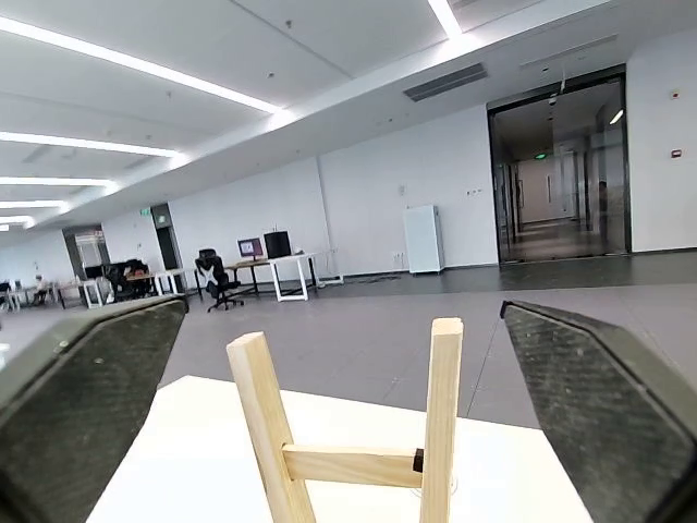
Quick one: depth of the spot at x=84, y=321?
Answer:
64 mm
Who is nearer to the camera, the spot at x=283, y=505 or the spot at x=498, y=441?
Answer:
The spot at x=283, y=505
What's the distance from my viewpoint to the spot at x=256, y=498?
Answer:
402 mm
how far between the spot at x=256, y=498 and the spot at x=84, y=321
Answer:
428 mm
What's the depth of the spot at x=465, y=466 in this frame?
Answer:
393 mm
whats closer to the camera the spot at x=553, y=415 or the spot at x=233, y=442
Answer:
The spot at x=553, y=415
